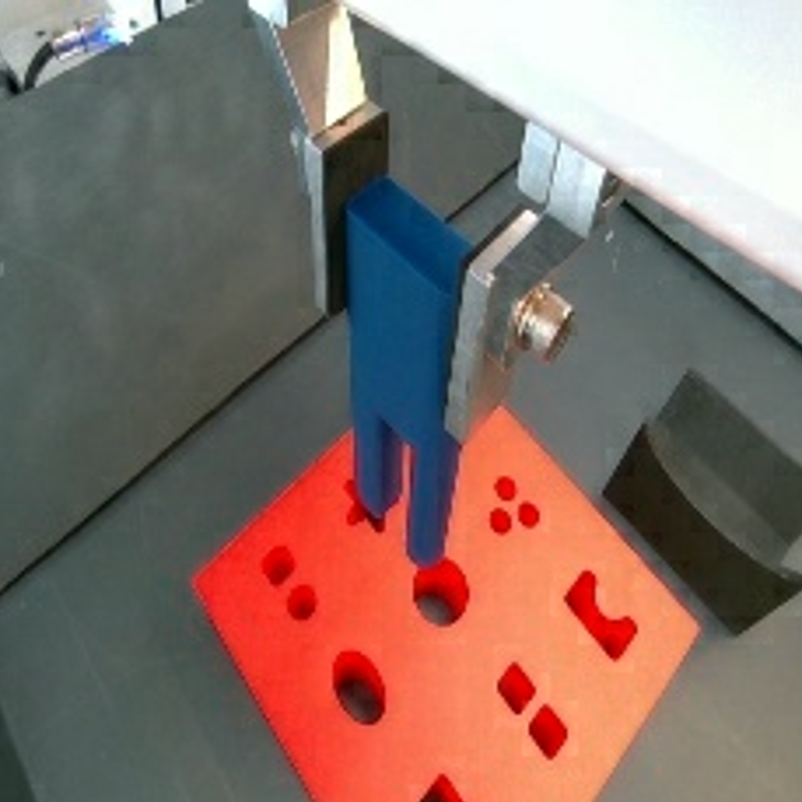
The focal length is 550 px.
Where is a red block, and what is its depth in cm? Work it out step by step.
Location: (453, 723)
Endpoints: (305, 782), (602, 520)
Size in pixels = √((602 - 305)² + (782 - 520)²) = 396 px
True size ≈ 22.8 cm
Distance = focal length · true size / size in pixels = 550 · 22.8 / 396 = 31.7 cm
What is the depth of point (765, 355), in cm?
49.8
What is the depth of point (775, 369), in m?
0.492
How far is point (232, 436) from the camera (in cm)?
45.3
